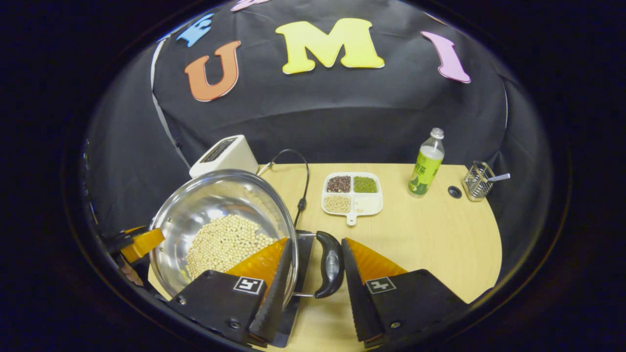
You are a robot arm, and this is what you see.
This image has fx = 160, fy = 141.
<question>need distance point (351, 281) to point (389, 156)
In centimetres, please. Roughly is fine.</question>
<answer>That's roughly 63 cm.</answer>
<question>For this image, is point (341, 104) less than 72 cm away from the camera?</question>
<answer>yes</answer>
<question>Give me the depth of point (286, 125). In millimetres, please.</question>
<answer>It's 572 mm away.</answer>
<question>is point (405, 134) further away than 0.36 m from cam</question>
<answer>yes</answer>
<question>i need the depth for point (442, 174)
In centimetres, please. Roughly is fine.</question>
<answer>Around 41 cm.</answer>
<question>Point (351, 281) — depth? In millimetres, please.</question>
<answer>That's 80 mm.</answer>
